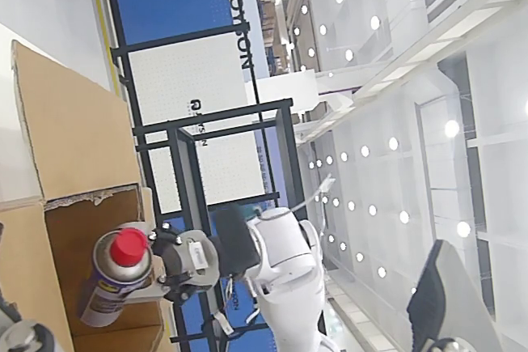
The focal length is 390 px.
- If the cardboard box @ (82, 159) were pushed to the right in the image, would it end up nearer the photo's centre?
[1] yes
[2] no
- [1]
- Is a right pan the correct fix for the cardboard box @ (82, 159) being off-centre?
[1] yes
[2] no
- [2]
